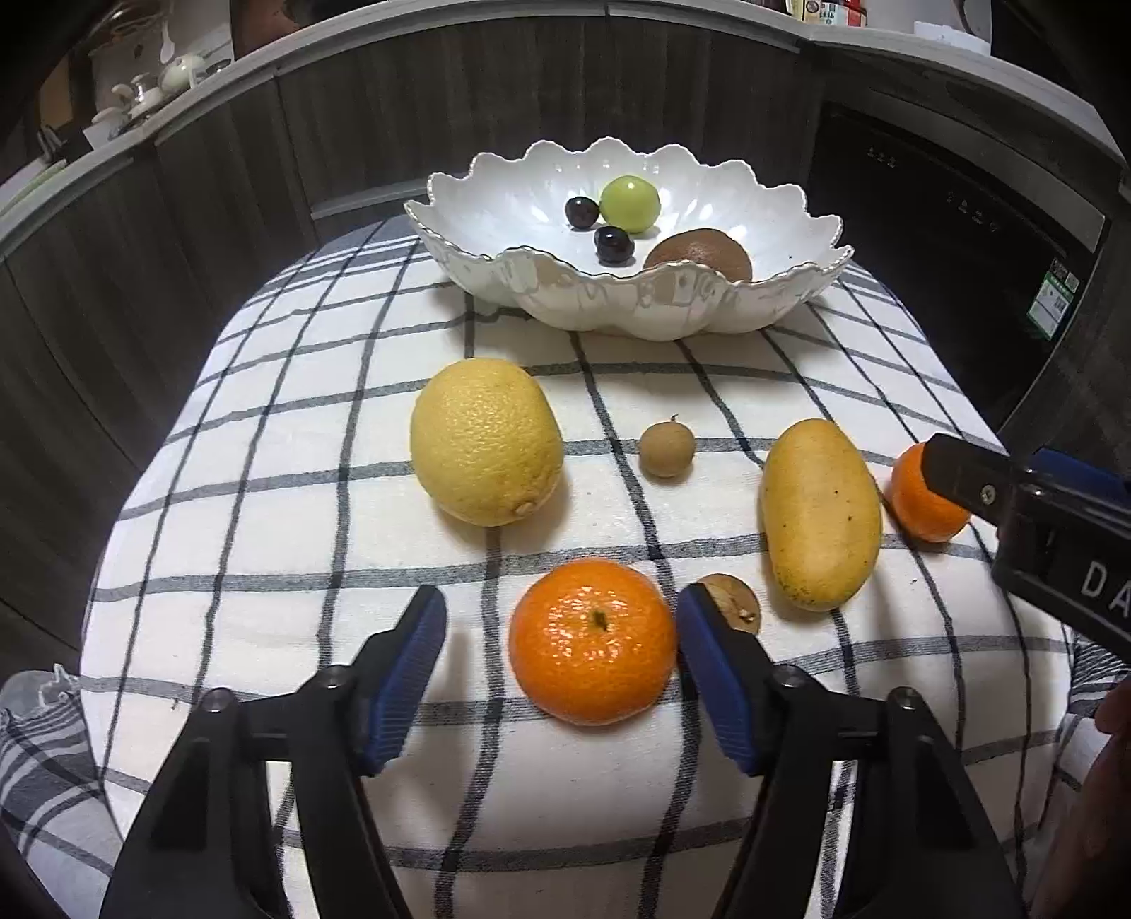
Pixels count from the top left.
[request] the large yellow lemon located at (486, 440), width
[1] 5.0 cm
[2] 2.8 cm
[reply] 1
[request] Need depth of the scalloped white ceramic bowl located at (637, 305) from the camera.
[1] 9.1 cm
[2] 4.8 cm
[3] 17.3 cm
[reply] 3
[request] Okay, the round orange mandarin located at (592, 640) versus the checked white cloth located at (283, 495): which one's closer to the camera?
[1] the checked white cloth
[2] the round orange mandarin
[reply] 2
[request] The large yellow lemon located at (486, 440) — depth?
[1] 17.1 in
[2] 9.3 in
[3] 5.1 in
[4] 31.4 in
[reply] 3
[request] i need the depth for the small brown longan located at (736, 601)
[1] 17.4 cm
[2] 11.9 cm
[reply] 2
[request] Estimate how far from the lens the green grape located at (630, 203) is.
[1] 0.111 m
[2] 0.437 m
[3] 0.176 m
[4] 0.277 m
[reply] 4
